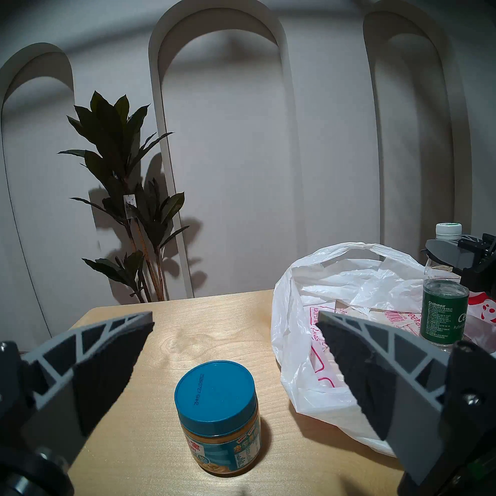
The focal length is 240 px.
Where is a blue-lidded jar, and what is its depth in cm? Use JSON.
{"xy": [216, 400], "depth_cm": 19.8}
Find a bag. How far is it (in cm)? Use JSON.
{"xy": [343, 278], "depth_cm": 47.8}
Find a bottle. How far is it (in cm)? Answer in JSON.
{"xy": [445, 297], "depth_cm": 25.7}
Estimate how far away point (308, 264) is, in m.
0.470
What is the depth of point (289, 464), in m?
0.205
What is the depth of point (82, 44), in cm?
118.5
